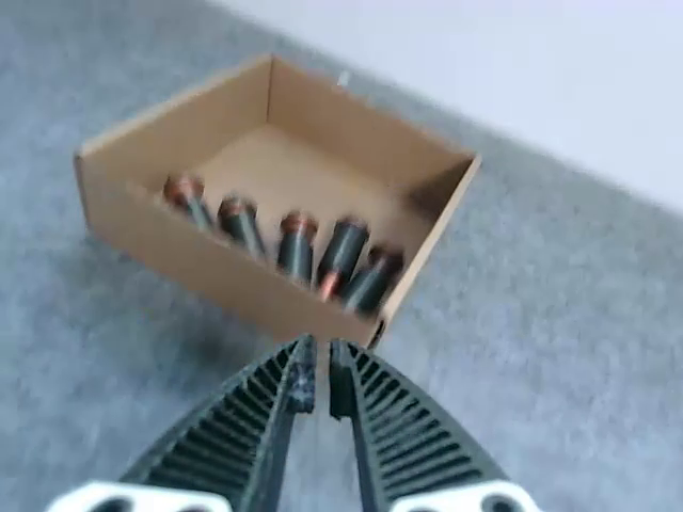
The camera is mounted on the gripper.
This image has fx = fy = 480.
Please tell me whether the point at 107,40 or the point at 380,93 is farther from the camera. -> The point at 380,93
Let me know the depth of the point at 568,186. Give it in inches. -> 15.7 inches
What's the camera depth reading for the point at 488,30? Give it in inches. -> 15.2 inches
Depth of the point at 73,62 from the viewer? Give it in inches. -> 13.2 inches
